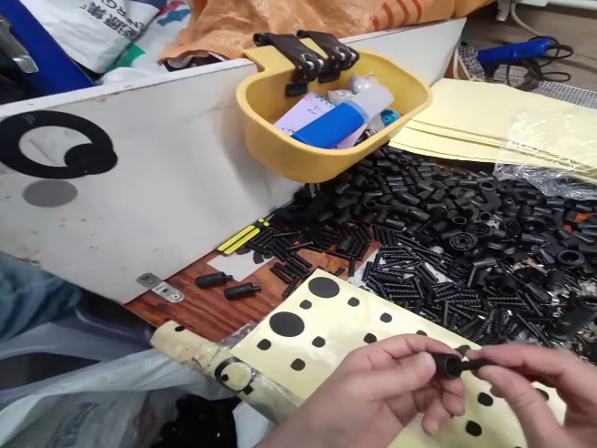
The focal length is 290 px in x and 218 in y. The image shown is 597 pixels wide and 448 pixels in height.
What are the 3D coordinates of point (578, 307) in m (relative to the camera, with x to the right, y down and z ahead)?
(0.317, 0.128, 0.266)

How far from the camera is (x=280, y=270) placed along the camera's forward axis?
378mm

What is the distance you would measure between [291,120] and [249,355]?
0.304 metres

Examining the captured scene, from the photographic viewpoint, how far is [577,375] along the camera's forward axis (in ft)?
0.393

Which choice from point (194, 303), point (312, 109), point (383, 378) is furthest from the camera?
point (194, 303)

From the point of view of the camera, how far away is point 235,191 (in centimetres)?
36.5

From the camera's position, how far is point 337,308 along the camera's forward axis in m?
0.319

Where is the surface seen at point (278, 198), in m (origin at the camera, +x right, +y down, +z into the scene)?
(-0.027, -0.049, 0.445)

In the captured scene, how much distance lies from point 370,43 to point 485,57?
0.545m

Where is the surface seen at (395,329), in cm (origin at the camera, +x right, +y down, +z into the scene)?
(10.3, 14.9, 29.0)

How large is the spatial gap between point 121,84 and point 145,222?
0.504 ft

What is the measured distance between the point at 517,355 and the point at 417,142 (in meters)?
0.488

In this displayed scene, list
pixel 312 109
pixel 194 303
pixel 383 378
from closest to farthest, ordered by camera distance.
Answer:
pixel 383 378 → pixel 312 109 → pixel 194 303

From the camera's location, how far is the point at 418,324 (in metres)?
0.285

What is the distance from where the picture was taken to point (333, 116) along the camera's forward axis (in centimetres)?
24.9

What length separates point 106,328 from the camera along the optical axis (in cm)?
79.8

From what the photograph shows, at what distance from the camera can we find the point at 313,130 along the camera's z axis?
240 millimetres

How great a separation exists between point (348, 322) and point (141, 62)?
727 millimetres

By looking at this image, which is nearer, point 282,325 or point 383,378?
point 383,378

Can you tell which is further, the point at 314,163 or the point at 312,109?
the point at 312,109

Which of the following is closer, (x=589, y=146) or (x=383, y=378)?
(x=383, y=378)

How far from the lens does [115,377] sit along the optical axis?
0.428 m

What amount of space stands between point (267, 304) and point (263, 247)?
0.101 m
